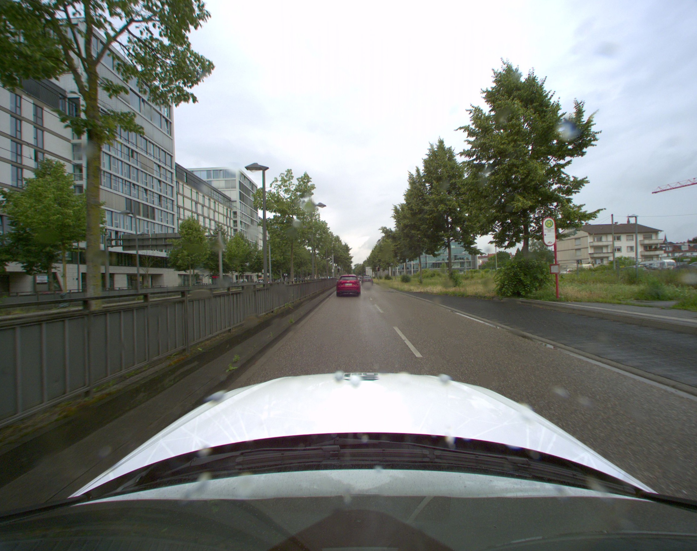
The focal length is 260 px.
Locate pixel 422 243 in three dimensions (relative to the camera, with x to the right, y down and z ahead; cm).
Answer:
(806, -350, 3053)

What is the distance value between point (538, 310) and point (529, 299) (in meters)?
2.55

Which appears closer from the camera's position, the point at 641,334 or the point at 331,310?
the point at 641,334

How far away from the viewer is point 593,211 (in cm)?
1043

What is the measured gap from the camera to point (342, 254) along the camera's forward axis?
50.7 metres

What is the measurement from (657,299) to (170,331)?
16181 millimetres

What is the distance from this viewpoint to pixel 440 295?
17918 millimetres

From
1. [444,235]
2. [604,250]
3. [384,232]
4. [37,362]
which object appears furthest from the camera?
[604,250]

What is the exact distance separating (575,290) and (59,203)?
24522mm

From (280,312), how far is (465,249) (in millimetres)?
19430

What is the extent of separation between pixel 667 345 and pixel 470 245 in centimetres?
1942

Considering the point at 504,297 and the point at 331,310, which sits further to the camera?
the point at 504,297

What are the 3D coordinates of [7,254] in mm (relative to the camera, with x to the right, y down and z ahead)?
(-28306, -1533, 21347)

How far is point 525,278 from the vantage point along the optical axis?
12059mm

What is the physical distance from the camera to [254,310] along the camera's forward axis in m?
6.67

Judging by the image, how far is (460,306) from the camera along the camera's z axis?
11.7 metres

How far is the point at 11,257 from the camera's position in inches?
834

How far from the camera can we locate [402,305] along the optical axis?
13.0 m

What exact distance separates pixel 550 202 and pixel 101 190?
15501 millimetres

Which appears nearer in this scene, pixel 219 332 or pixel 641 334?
pixel 219 332

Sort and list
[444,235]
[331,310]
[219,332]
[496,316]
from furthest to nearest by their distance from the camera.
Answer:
[444,235]
[331,310]
[496,316]
[219,332]

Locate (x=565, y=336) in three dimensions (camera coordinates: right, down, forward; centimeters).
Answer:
(489, 141, 601)

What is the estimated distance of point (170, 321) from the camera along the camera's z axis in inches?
141
